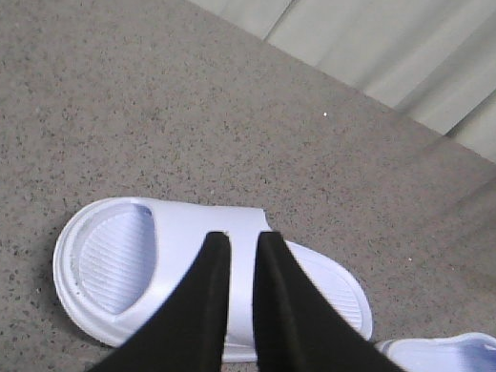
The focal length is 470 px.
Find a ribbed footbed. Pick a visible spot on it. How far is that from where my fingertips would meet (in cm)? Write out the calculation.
Where the fingertips would meet: pixel (244, 265), depth ≈ 11.6 cm
Ribbed footbed: pixel (116, 262), depth ≈ 27.5 cm
Forward = object depth - fingertip depth = 27.5 - 11.6 = 15.9 cm
Right of the fingertips ≈ -7.5 cm
Down from the fingertips ≈ 4.3 cm
Straight-line distance = √(forward² + right² + down²) = √(15.9² + (-7.5)² + 4.3²) = 18.1 cm
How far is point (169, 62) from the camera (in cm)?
47.1
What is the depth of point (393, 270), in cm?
46.8
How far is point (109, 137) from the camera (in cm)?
36.0
